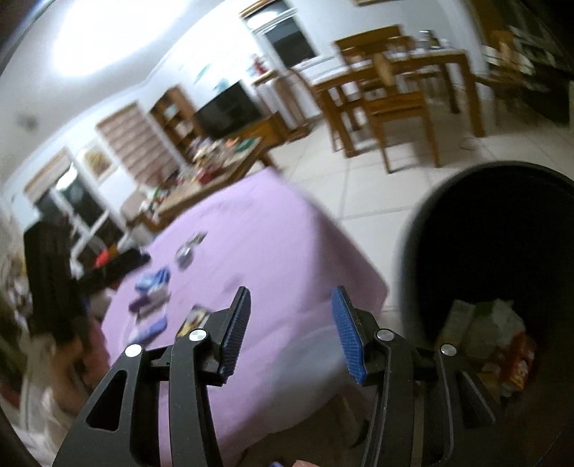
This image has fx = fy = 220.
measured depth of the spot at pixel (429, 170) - 134 centimeters.
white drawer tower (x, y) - White drawer tower not visible.
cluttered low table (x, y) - (215, 165)
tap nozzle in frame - Nope.
